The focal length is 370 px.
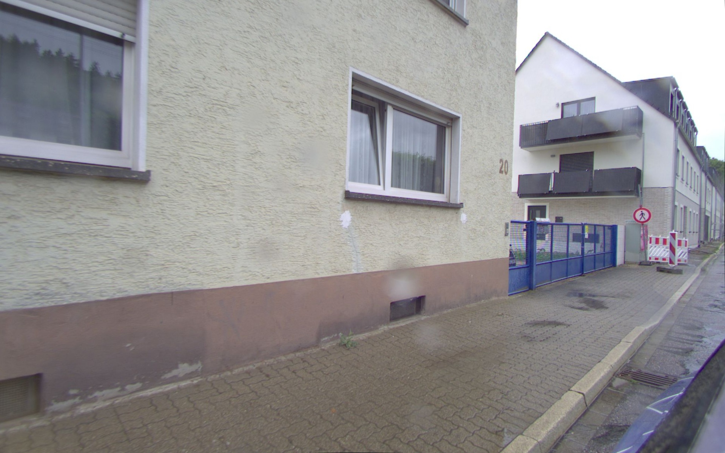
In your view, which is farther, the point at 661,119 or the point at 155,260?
the point at 661,119

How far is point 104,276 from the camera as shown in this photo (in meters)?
2.67

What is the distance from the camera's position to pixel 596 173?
68.0 feet

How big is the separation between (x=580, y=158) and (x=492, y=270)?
59.6 ft

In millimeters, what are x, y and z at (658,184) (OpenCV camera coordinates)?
(14932, -1790, 18602)

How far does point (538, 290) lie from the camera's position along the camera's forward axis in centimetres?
820

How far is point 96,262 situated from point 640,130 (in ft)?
76.8

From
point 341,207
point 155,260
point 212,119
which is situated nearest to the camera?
point 155,260

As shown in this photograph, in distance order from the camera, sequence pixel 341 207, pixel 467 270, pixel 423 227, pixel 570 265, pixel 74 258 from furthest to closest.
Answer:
1. pixel 570 265
2. pixel 467 270
3. pixel 423 227
4. pixel 341 207
5. pixel 74 258

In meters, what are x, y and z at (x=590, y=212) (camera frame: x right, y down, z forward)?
(12.88, -0.51, 20.70)

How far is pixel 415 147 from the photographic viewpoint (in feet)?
19.9

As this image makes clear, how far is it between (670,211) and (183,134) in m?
22.5

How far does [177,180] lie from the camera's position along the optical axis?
9.97 ft

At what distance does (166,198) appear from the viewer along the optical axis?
2976 millimetres

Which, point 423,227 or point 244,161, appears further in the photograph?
point 423,227

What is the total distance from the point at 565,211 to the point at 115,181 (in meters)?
23.4

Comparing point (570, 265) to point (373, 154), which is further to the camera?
point (570, 265)

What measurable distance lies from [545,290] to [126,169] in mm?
8199

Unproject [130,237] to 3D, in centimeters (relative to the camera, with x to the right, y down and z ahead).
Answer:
(-169, 11, 279)

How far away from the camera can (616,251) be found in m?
13.9

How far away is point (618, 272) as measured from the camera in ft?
38.2

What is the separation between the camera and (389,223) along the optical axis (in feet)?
16.0

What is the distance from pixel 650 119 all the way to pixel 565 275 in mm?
14229
